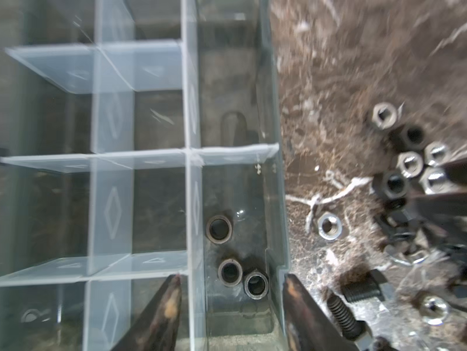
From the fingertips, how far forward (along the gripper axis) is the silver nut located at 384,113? About 13.2 cm
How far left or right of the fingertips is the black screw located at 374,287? 11.7 cm to the right
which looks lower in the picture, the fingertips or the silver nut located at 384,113 The fingertips
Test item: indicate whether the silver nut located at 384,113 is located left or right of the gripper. Right
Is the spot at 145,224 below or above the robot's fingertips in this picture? Above
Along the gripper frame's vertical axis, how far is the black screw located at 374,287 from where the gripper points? 6.1 cm down
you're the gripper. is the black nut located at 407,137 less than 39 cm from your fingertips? Yep
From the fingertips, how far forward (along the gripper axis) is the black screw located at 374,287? About 4.2 cm
